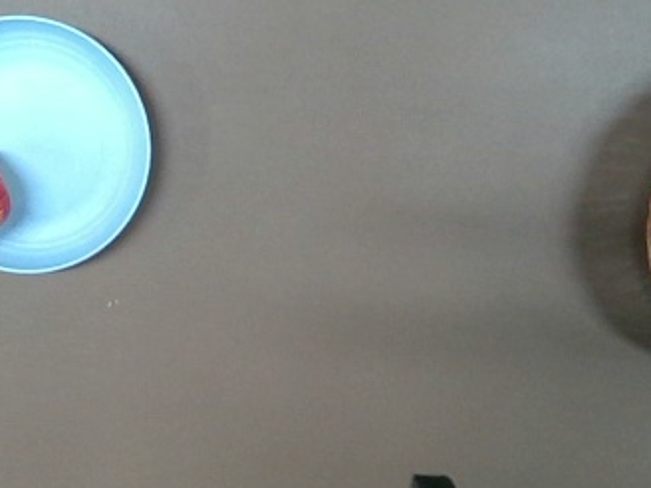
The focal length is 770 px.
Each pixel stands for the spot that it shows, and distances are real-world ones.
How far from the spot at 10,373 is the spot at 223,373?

17.8 cm

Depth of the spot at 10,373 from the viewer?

61.9 cm

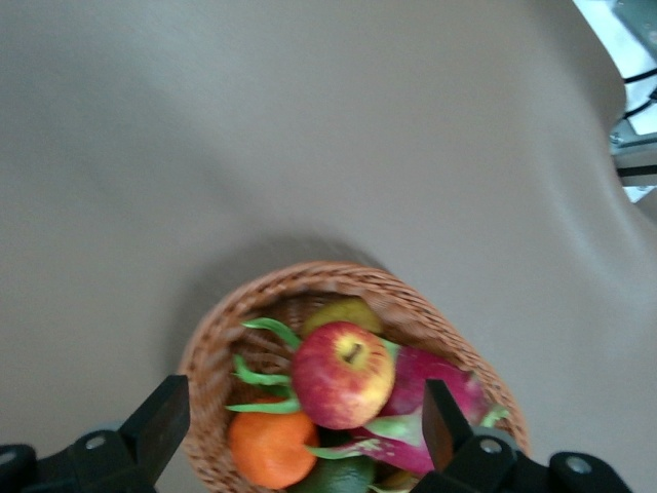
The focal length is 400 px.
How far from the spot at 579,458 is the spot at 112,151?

37.3 cm

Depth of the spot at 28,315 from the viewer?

34.2 cm

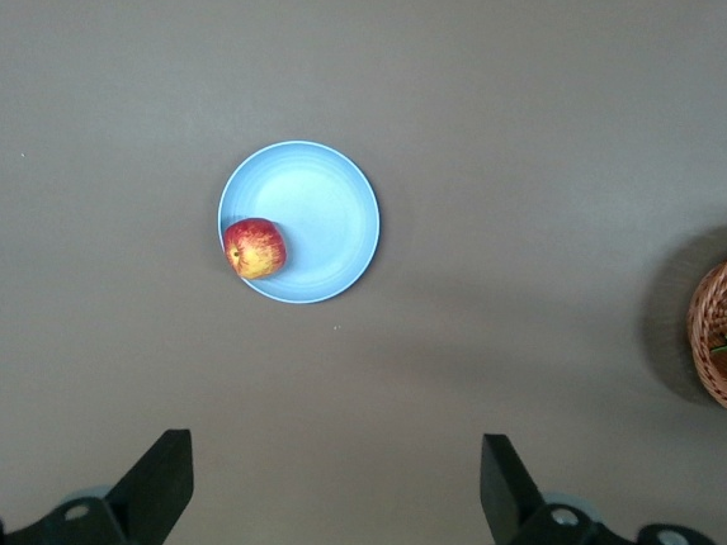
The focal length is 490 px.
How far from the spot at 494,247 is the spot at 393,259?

12.8 cm

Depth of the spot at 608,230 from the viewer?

61.7 cm

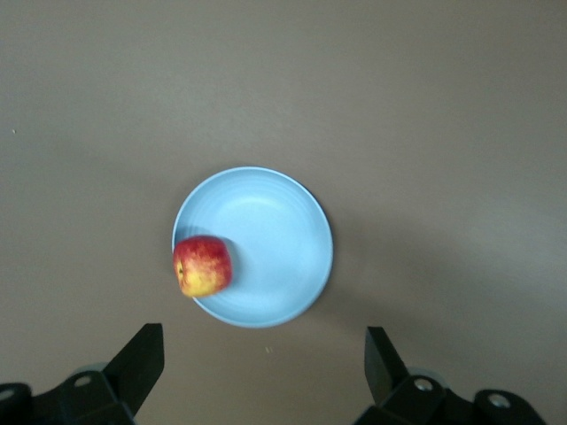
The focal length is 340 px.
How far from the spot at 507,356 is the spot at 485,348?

2.7 cm

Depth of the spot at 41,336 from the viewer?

48.3 cm

